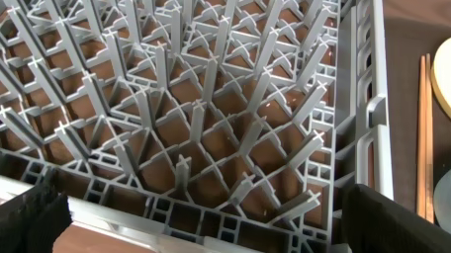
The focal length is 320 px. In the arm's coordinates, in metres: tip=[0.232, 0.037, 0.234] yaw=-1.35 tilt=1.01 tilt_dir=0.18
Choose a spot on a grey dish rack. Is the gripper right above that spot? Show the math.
Grey dish rack: pixel (143, 54)
Where the gripper would land: (181, 249)
Gap right in the picture ≈ -0.053 m
Gap up in the picture ≈ 0.224 m
Picture right, in the arm's axes = (cos(yaw), sin(yaw)) = (cos(-1.35), sin(-1.35)) = (0.219, -0.976)
Picture up, in the arm's axes = (-sin(yaw), cos(yaw)) = (0.976, 0.219)
Move = gap right × picture right + gap up × picture up = -0.053 × (0.219, -0.976) + 0.224 × (0.976, 0.219) = (0.207, 0.101) m
Target = tip + move = (0.232, 0.037) + (0.207, 0.101) = (0.439, 0.138) m
Distance to move = √(0.207² + 0.101²) = 0.230 m
Lined up (within 0.02 m)? 0.230 ≥ 0.02, so no
